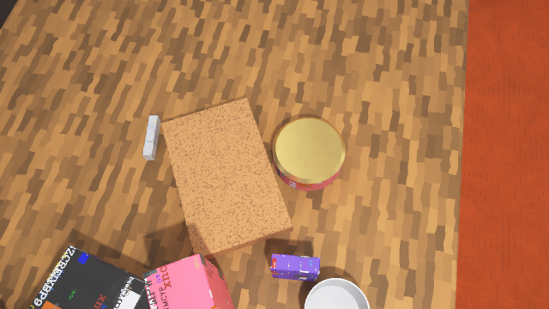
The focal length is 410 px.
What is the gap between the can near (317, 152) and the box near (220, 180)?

0.4cm

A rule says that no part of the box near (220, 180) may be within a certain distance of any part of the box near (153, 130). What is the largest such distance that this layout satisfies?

0.8cm

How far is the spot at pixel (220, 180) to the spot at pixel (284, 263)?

13.3cm

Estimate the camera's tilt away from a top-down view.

23 degrees

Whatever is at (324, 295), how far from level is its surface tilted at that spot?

0 degrees

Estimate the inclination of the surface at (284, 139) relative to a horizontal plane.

0 degrees

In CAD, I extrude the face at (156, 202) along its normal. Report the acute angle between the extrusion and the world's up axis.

0 degrees

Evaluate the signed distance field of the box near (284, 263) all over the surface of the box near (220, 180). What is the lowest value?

2.8cm

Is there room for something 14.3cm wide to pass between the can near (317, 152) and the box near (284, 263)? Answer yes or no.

no

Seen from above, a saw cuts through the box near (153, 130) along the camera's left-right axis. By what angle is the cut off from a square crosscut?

5 degrees

